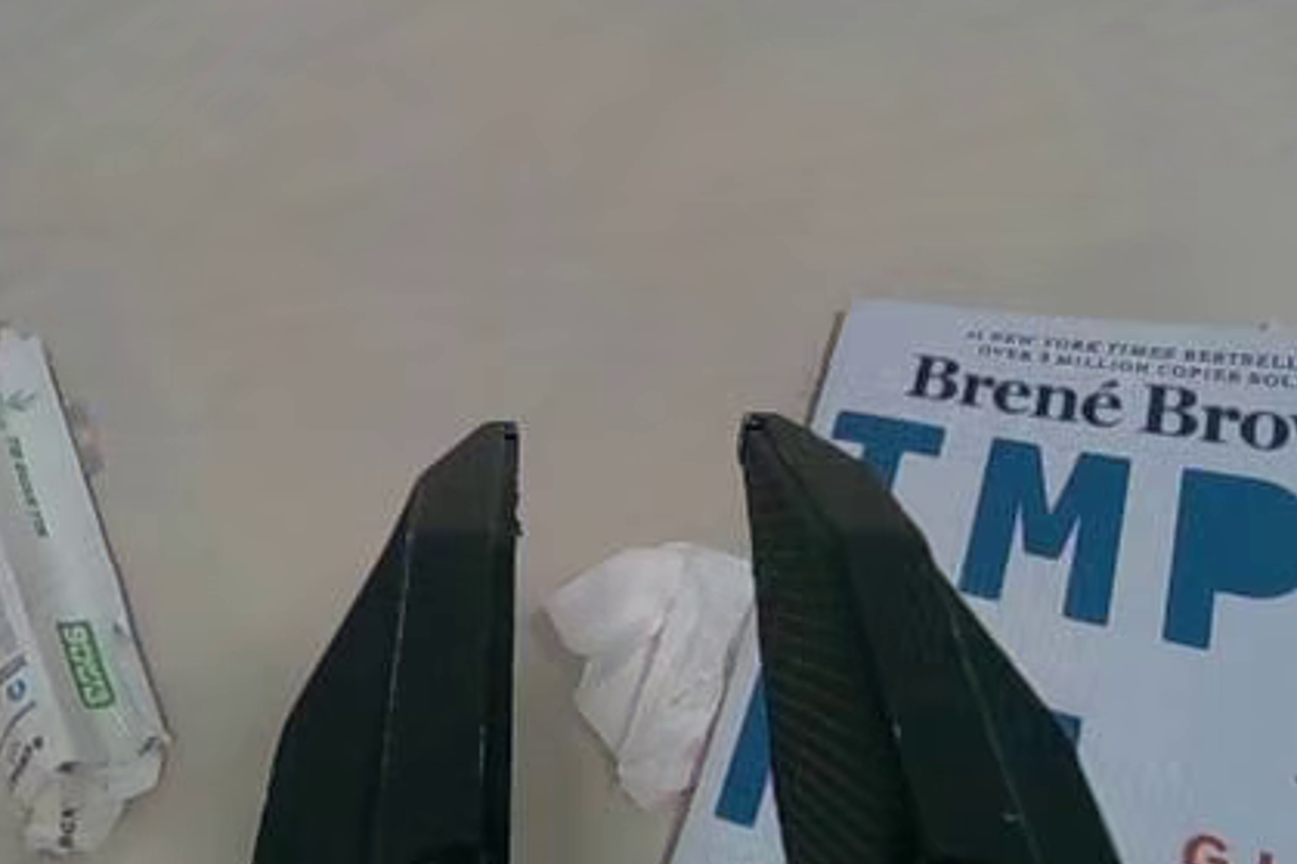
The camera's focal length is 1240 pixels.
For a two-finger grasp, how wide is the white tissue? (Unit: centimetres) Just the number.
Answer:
3.5
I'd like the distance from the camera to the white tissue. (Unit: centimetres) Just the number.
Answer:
25.9
